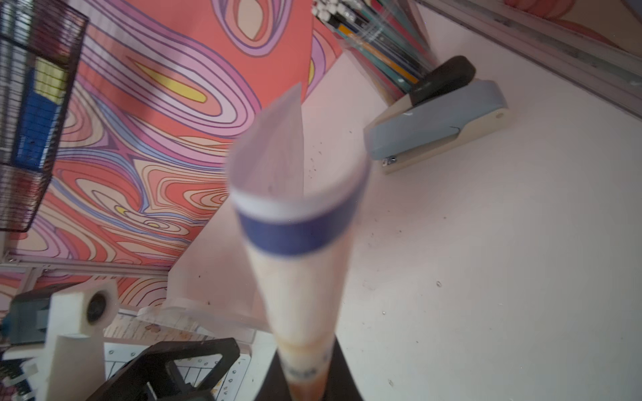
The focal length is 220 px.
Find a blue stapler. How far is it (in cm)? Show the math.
Location: (453, 109)
Edge pixels: (418, 82), (446, 150)
Span in pixels = sqrt((446 - 418)**2 + (150 - 82)**2) = 74 px
Real span ~ 8.7 cm
Depth = focal length * real span / span in pixels = 220 * 8.7 / 74 = 25.9 cm
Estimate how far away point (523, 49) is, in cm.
27.2
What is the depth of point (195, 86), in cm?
50.6
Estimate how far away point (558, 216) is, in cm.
21.0
